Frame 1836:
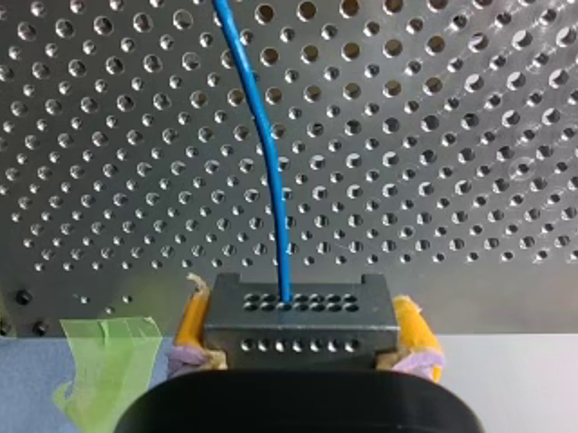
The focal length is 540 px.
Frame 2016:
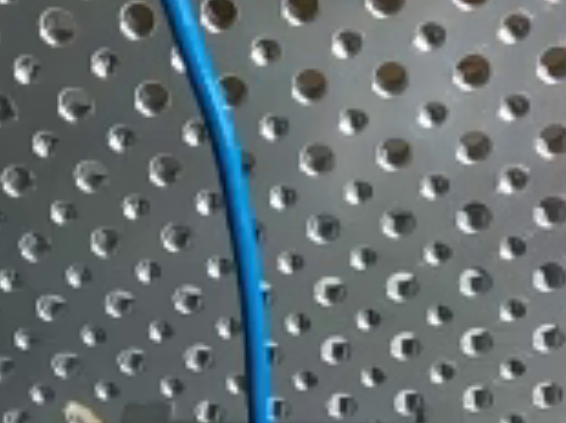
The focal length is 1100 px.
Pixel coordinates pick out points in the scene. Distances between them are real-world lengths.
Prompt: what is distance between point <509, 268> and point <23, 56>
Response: Somewhere around 13.9 cm.

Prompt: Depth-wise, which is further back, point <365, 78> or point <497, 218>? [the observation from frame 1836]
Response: Point <497, 218>, I'd say.

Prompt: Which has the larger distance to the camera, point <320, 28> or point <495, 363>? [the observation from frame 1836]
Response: That would be point <495, 363>.

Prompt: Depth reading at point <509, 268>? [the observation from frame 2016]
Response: 30.0 cm from the camera.

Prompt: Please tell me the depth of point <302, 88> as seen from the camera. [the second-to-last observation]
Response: It's 28.1 cm away.

